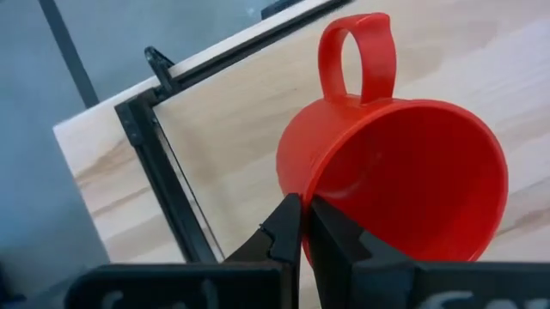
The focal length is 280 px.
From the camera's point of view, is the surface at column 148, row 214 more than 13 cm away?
yes

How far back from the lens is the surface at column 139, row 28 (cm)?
I'd say 129.8 cm.

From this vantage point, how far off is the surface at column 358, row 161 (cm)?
About 16.7 cm.

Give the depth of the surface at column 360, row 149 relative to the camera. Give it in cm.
16.4 cm.

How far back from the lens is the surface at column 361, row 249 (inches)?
Maybe 2.5 in.

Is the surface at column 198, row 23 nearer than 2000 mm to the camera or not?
yes

